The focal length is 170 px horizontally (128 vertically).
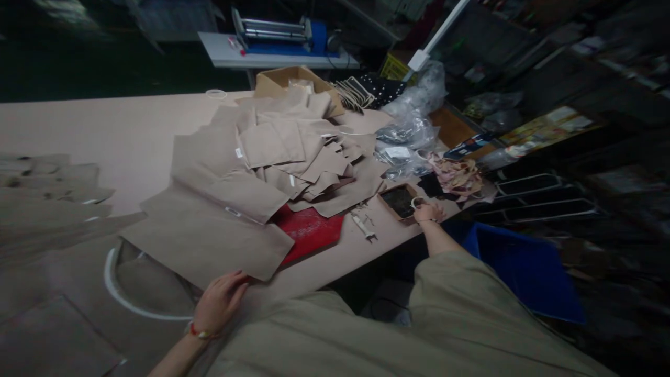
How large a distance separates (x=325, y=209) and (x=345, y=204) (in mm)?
85

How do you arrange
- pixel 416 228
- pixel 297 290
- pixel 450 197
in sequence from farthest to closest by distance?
pixel 450 197
pixel 416 228
pixel 297 290

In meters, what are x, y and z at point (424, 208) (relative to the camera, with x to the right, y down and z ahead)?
(0.334, 0.092, 0.570)

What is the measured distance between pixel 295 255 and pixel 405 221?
437 millimetres

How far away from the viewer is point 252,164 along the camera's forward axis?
0.566 meters

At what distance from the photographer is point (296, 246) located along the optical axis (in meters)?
0.520

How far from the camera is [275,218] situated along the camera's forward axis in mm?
563

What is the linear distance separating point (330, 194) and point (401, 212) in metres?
0.302

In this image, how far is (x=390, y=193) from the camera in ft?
2.276

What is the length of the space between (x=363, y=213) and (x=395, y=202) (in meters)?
0.156

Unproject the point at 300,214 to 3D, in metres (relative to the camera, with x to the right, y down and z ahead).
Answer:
(-0.095, 0.120, 0.577)

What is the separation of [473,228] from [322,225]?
86.8cm

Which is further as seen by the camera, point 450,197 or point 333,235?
point 450,197

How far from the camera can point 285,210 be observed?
1.883 feet

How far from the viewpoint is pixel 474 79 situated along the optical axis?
1828 mm

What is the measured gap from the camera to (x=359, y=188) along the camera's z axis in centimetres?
68.1

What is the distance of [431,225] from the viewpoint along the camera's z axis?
49.0cm

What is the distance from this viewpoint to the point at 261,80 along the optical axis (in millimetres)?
777

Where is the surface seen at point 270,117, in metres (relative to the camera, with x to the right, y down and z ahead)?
(-0.226, -0.373, 0.657)

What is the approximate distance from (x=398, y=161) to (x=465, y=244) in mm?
723

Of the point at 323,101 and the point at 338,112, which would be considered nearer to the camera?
the point at 323,101

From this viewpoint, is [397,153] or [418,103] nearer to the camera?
[397,153]

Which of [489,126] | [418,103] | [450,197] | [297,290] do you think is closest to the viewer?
[297,290]
